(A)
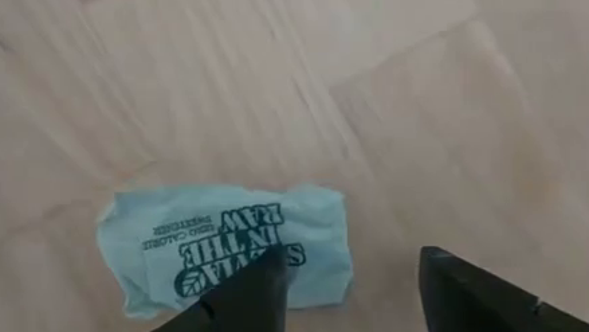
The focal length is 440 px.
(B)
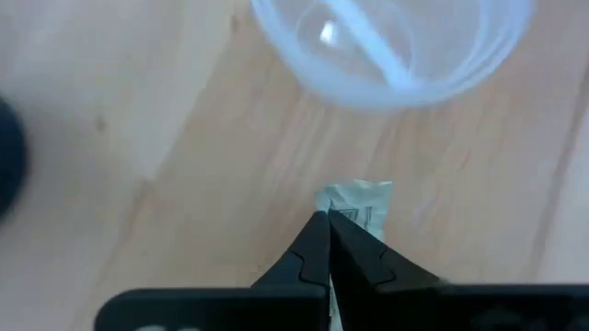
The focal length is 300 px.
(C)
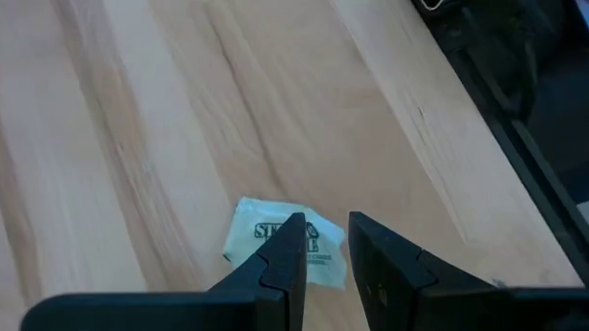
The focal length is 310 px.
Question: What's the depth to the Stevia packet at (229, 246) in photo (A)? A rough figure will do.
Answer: Approximately 109 millimeters

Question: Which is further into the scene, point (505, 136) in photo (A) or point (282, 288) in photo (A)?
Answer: Point (505, 136) in photo (A)

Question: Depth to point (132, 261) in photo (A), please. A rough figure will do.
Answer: Approximately 109 millimeters

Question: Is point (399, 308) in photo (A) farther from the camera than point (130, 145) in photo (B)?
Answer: Nope

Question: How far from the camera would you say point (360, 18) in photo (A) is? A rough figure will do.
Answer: Approximately 119 millimeters

